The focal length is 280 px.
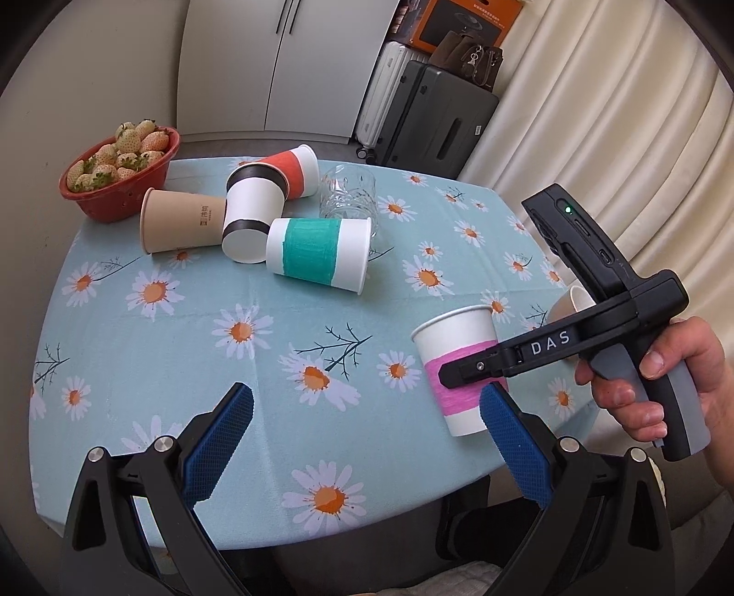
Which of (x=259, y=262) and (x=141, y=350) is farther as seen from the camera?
(x=259, y=262)

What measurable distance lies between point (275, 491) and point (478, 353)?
172mm

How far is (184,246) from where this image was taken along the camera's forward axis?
243 mm

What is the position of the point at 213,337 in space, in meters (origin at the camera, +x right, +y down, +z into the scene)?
(-0.134, 0.026, 0.218)

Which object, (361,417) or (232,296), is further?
(232,296)

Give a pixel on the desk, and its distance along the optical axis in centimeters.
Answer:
(184,330), 21.1 centimeters

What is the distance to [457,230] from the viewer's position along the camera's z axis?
0.43 m

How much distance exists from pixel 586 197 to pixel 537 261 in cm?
58.6

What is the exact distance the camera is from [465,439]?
23.1cm

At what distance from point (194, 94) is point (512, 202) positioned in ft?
5.30

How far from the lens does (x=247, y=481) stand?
16.2 cm

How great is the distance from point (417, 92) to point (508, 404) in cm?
126.2

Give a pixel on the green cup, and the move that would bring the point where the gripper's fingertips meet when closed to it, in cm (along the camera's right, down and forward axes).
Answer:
(321, 252), offset (-4.0, -8.1, 10.9)

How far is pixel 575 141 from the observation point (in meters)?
0.69

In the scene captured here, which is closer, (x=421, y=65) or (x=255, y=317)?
(x=255, y=317)

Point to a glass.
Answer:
(349, 197)

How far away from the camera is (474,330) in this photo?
0.20 meters

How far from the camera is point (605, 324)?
0.10 metres

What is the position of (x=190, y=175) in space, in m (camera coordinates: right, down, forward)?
(-0.267, -0.197, 0.328)

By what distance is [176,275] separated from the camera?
23.8cm
